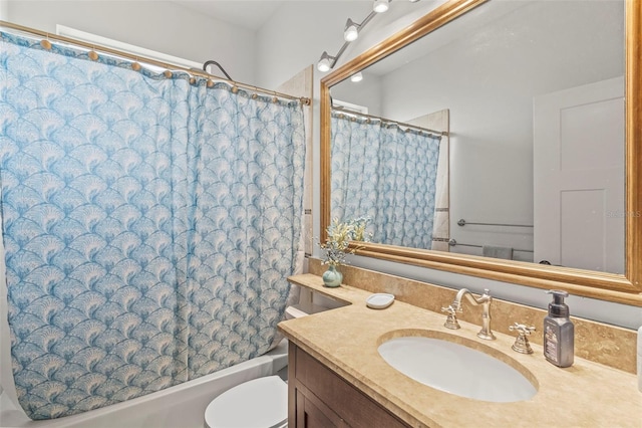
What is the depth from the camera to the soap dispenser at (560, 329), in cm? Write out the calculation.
Edges: (558, 291), (558, 367)
Physical span parallel to the image plane ~ 18.5 cm
Apparent span = 367 - 291 = 76 px
Focal length ~ 300 px
Depth = focal length * physical span / apparent span = 300 * 18.5 / 76 = 73.0 cm
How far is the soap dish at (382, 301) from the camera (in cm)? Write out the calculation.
Edges: (365, 301), (394, 301)
Physical span parallel to the image plane ~ 11.2 cm
Apparent span = 394 - 365 = 29 px
Depth = focal length * physical span / apparent span = 300 * 11.2 / 29 = 115.9 cm
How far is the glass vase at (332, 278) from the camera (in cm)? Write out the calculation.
Edges: (332, 265), (332, 288)
Physical span parallel to the image plane ~ 11.0 cm
Apparent span = 288 - 265 = 23 px
Depth = focal length * physical span / apparent span = 300 * 11.0 / 23 = 143.5 cm
